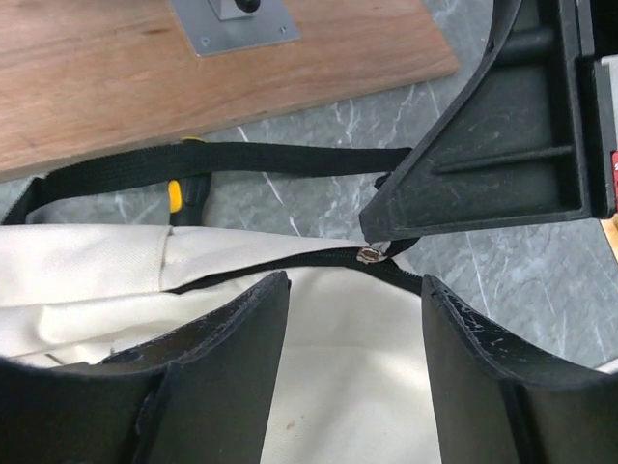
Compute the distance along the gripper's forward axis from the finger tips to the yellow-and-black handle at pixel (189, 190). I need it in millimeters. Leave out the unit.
130
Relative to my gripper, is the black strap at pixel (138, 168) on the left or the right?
left
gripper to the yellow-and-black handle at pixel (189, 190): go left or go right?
left
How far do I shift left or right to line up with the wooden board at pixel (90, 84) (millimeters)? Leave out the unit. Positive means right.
-208
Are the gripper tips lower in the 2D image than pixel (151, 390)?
no
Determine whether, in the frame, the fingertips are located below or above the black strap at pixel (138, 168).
below
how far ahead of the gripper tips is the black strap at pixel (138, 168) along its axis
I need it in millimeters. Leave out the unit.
136
